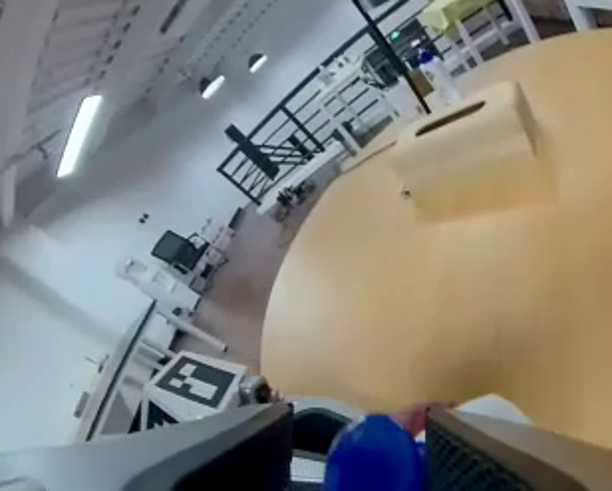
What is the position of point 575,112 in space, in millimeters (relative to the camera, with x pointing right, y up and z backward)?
(399, 214, -328)

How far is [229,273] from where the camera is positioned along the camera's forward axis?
12.643 feet

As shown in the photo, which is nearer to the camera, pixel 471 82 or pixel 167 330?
pixel 471 82

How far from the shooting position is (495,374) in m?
0.233

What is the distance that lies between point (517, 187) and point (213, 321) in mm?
3267

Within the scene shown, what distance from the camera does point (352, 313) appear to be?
465mm

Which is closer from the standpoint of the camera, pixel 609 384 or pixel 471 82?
pixel 609 384

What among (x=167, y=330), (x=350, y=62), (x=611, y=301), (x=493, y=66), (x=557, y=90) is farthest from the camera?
(x=167, y=330)

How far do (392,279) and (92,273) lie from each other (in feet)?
13.899

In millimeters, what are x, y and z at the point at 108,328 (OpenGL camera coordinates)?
(-2474, -987, -3410)

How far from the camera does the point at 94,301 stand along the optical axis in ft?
11.239

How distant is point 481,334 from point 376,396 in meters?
0.146

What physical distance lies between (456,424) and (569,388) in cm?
21.1

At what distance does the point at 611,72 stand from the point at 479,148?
29.1 centimetres

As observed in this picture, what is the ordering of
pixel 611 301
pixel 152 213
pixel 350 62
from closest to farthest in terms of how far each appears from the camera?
1. pixel 611 301
2. pixel 350 62
3. pixel 152 213

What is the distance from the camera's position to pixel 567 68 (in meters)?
0.395

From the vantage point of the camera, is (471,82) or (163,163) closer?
(471,82)

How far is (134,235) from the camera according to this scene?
4091 mm

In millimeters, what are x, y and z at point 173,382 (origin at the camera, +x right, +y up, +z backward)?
(-105, -104, -216)

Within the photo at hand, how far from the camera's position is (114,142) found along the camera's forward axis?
431.9 cm

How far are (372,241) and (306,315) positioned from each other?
188mm

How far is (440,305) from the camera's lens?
33.9cm

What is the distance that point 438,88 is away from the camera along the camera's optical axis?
618 millimetres
